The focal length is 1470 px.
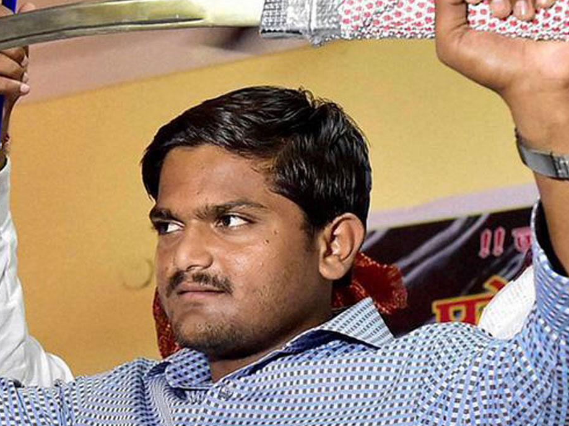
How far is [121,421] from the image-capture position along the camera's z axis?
1.45 meters

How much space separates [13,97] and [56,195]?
6.74 feet

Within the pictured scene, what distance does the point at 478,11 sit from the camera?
1.09m

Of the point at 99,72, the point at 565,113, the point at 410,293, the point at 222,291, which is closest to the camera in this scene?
the point at 565,113

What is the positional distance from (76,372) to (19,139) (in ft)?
2.23

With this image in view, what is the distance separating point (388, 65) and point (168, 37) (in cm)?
58

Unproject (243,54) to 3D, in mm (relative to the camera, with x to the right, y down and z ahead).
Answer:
(-97, -375, 3484)

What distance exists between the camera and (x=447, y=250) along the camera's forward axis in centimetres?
314

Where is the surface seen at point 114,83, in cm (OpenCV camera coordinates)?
(-42, -32, 367)

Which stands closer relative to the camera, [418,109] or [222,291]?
[222,291]

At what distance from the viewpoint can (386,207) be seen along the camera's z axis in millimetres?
3245

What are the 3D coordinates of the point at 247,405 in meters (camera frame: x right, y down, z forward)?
(-0.03, 0.18, 1.37)

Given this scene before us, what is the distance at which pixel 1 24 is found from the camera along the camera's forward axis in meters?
1.22

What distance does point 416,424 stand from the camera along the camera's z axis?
4.12ft

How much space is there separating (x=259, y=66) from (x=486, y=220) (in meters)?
0.70

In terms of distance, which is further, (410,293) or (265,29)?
(410,293)

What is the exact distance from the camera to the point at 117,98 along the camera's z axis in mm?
3660

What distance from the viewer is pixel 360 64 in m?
3.35

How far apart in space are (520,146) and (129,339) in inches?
95.1

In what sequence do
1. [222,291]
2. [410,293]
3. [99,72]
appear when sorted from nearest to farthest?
[222,291] → [410,293] → [99,72]

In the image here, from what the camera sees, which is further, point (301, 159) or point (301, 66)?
point (301, 66)

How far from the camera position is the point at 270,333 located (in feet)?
4.64

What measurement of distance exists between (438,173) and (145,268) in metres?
0.74
